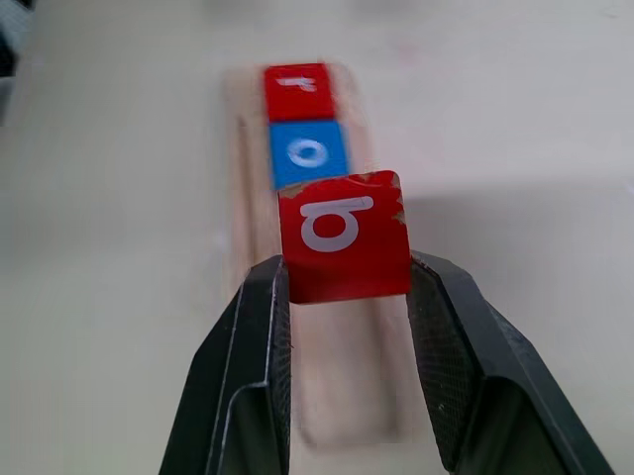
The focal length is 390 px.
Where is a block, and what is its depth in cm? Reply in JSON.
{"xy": [307, 148], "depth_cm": 16.1}
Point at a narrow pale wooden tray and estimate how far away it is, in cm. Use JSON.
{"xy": [351, 355], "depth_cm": 13.9}
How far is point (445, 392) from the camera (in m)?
0.070
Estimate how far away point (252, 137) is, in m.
0.170
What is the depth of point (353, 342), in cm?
14.1
